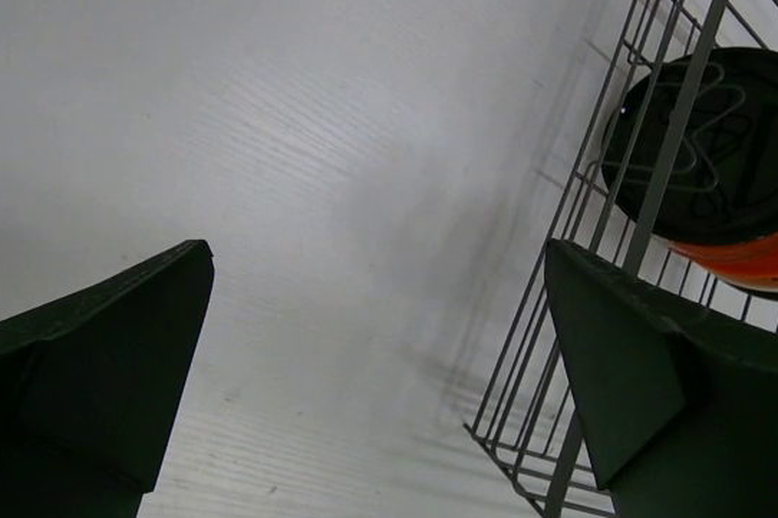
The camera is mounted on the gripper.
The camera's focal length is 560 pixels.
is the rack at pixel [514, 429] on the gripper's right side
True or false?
true
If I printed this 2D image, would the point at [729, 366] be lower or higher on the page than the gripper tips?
lower
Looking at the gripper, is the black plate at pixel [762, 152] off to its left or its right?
right
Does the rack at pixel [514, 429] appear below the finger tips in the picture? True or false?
true
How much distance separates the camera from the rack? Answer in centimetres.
40.7
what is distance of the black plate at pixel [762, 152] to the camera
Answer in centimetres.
37.5
